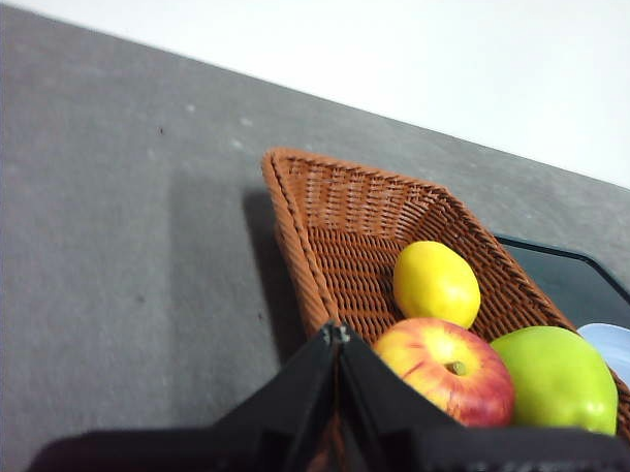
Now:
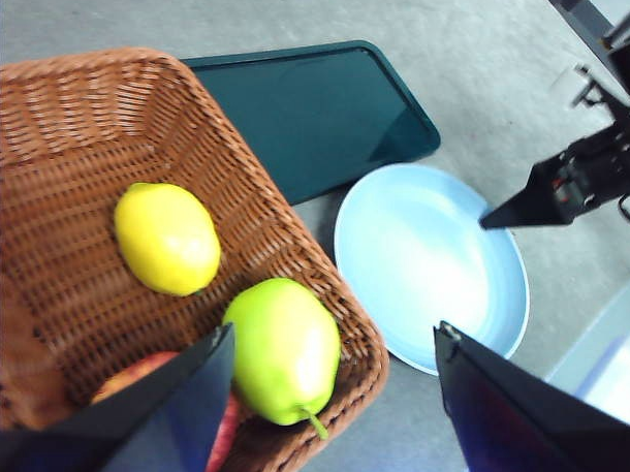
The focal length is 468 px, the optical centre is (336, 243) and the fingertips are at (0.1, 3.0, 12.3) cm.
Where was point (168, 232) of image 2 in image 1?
[442, 271]
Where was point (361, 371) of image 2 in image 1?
out of view
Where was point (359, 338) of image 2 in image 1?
out of view
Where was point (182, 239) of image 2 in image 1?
[452, 280]
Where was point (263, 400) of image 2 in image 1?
[539, 407]
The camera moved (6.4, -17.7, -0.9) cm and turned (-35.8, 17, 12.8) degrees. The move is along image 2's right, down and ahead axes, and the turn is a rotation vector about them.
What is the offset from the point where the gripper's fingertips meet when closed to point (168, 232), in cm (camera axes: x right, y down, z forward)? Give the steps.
Match in image 1: (442, 271)
Lens distortion: small
Corrected for the turn = (442, 271) rotated by (35.8, -17, -12.8) degrees = (270, -63)
Disparity in y = -63 - 232 = -295 px
Pixels from centre = -63 - 243 = -306 px
Depth = (focal length * move down - pixels from centre * move ahead) / disparity = (468 * (-17.7) - (-306) * (-0.9)) / (-295) = (-8283.6 - 275.4) / (-295) = -8559 / (-295) = 29.0 cm
Right of the camera = (x - centre x) * depth / focal length = (168 - 336) * 29.0 / 468 = -10.4 cm
Down from the camera = (y - centre y) * depth / focal length = (232 - 243) * 29.0 / 468 = -0.7 cm
Offset = (right, down, depth) - fingertips = (-10.4, -0.7, 29.0) - (0.1, 3.0, 12.3) = (-10.5, -3.7, 16.7) cm
Would closing now pinch that exact spot? no
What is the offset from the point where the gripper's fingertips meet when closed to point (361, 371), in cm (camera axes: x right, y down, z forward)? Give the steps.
Match in image 1: out of view, so can't triangulate
Estimated depth ≈ 30.2 cm
Right of the camera = (x - centre x) * depth / focal length = (361 - 336) * 30.2 / 468 = 1.6 cm
Down from the camera = (y - centre y) * depth / focal length = (371 - 243) * 30.2 / 468 = 8.3 cm
Offset = (right, down, depth) - fingertips = (1.6, 8.3, 30.2) - (0.1, 3.0, 12.3) = (1.5, 5.3, 17.9) cm
Would closing now pinch that exact spot? no
